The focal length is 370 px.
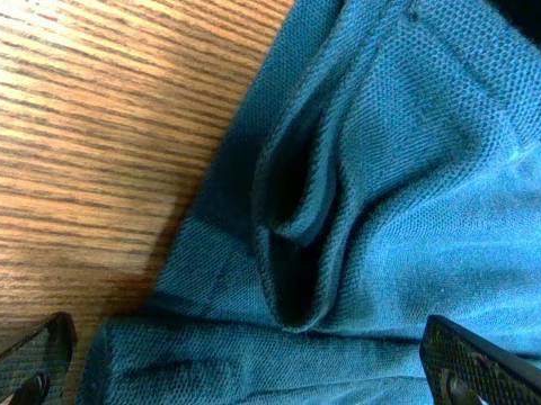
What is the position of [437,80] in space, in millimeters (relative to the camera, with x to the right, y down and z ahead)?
(39, -29, 88)

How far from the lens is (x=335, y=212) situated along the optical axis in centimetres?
10.7

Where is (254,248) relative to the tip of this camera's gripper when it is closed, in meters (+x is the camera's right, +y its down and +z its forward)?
(0.002, -0.020, 0.015)

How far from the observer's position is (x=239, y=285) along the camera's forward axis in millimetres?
110

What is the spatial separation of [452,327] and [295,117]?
0.063 m

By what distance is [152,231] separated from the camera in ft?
0.321

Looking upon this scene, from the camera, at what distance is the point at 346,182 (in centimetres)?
10.4

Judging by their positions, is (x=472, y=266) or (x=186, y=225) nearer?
(x=186, y=225)

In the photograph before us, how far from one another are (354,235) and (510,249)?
0.088 metres

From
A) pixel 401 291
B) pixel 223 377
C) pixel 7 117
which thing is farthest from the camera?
pixel 401 291

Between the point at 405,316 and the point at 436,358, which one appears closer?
the point at 436,358

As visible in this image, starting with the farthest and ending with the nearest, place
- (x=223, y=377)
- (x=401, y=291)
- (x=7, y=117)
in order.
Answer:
(x=401, y=291) → (x=223, y=377) → (x=7, y=117)

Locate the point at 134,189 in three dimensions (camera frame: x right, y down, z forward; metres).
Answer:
(-0.035, -0.003, 0.092)

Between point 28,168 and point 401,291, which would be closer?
point 28,168

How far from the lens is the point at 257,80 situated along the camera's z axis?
0.097 metres

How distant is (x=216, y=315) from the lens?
0.108 meters

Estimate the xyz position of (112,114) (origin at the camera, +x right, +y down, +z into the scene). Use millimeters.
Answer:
(-37, -21, 84)

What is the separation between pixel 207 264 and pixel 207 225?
0.46 inches

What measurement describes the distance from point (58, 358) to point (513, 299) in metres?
0.171

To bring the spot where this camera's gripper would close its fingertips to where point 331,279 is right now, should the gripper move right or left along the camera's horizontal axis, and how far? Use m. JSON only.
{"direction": "right", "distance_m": 0.025}

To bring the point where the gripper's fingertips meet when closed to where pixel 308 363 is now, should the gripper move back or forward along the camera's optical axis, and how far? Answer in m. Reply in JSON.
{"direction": "forward", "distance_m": 0.026}

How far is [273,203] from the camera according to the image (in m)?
0.101

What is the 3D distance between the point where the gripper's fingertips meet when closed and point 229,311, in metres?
0.016

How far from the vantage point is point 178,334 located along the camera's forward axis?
0.311 ft

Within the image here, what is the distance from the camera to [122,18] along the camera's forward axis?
0.260 ft

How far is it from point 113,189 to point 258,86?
0.046 m
